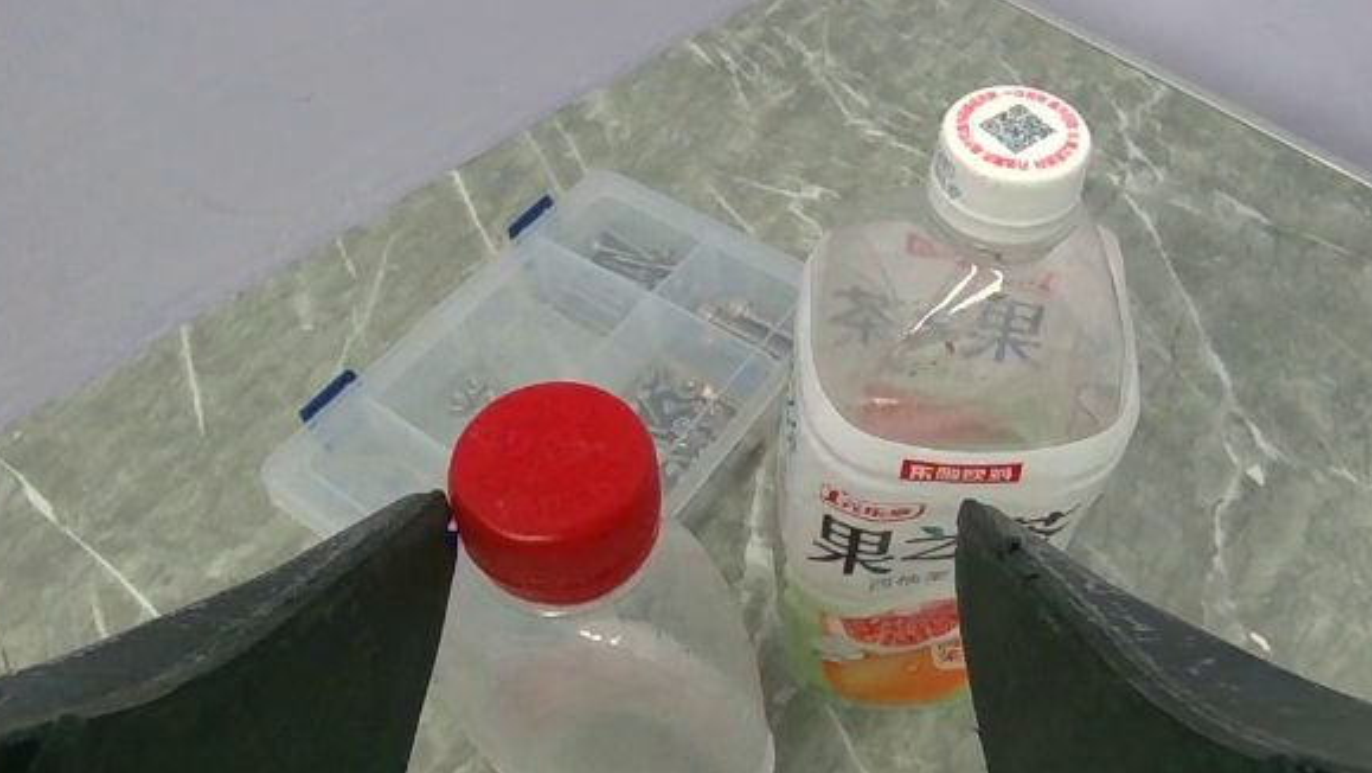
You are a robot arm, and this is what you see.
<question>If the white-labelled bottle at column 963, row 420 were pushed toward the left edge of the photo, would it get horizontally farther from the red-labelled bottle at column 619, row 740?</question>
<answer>no</answer>
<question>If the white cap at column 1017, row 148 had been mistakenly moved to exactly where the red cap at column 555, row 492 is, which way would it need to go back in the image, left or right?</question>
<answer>right</answer>
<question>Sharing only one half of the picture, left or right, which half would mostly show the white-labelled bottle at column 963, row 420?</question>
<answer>right</answer>
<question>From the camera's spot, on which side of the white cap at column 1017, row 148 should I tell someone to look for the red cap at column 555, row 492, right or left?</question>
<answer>left</answer>
